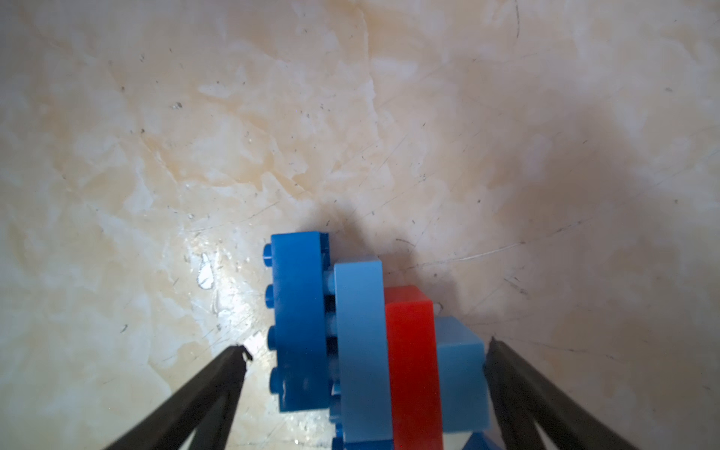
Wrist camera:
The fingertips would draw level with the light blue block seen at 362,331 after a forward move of 0.008 m.
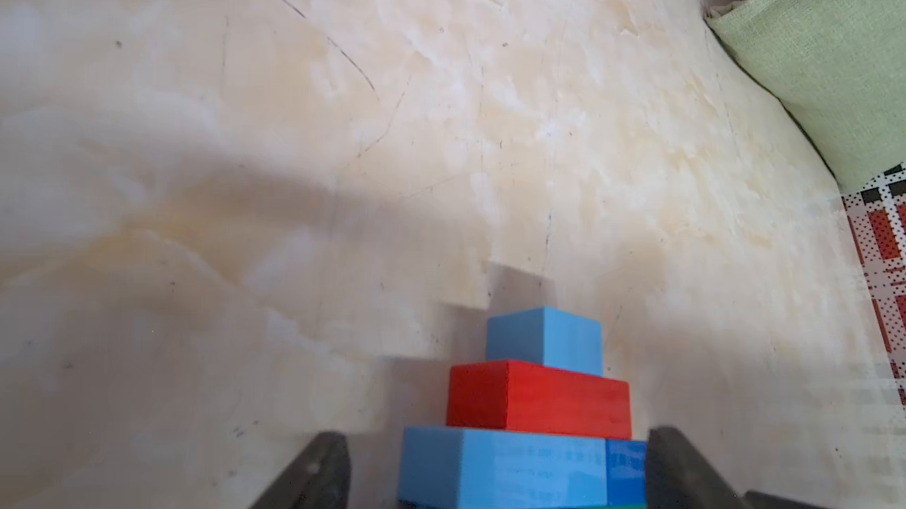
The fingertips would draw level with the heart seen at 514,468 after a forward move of 0.026 m.
